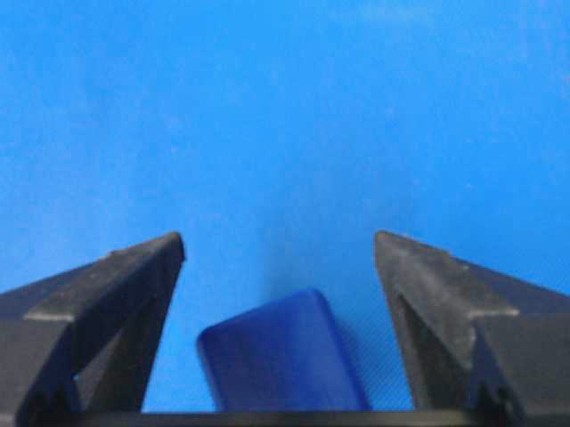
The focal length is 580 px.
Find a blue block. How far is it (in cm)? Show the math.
Position in the image: (283, 357)
Edge pixels: (211, 391), (346, 346)
Apparent size = sqrt((346 - 211)^2 + (391 - 346)^2) = 142 px
Real size ≈ 3.7 cm
Depth = focal length * real size / apparent size = 580 * 3.7 / 142 = 15.1 cm
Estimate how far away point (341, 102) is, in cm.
21.9
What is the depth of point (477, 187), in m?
0.21
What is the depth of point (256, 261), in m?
0.20
